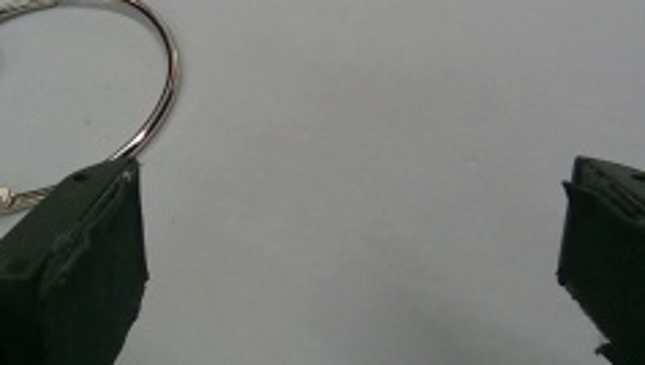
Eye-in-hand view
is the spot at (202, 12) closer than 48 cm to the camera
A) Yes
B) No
A
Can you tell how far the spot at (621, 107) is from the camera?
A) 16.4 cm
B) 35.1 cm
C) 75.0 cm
A
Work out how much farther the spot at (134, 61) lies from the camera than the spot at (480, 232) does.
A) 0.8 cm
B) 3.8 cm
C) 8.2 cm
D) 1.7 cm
B
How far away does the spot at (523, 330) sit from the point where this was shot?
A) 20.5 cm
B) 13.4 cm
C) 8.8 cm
B
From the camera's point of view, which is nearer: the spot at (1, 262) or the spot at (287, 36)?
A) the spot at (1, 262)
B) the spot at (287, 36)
A
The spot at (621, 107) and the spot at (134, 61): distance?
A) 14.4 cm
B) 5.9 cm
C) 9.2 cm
A
